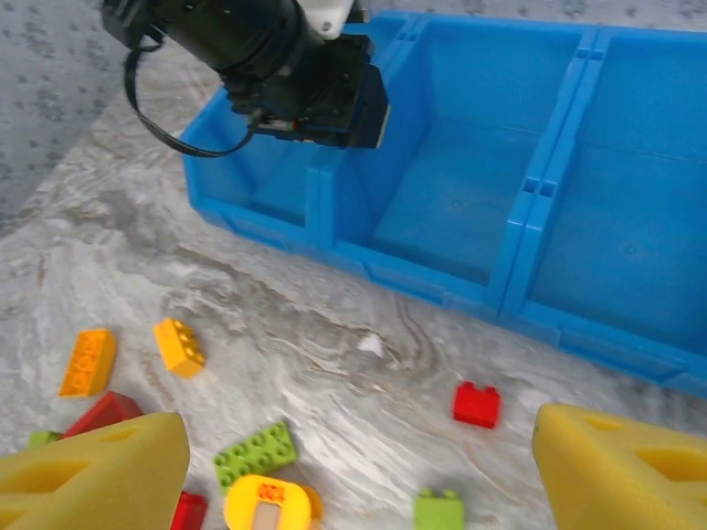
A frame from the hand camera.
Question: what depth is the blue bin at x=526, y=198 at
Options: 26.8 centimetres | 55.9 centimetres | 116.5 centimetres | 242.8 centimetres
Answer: 26.8 centimetres

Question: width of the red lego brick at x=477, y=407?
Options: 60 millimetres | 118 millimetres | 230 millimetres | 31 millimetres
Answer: 31 millimetres

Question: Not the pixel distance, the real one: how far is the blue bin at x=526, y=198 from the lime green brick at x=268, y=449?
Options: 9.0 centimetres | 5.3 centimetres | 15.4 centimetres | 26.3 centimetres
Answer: 26.3 centimetres

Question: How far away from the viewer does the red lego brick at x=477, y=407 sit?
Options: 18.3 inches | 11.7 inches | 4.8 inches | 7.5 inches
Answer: 11.7 inches

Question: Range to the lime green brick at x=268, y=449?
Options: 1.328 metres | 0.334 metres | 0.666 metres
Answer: 0.334 metres

